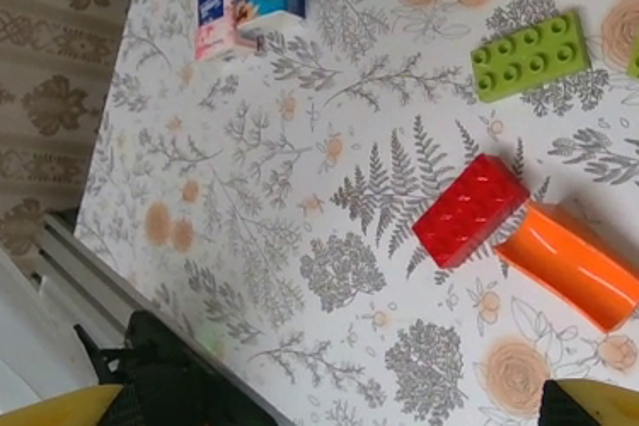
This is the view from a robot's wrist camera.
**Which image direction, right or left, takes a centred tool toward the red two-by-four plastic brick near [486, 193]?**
Right.

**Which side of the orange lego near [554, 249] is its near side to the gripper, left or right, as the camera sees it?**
Left.

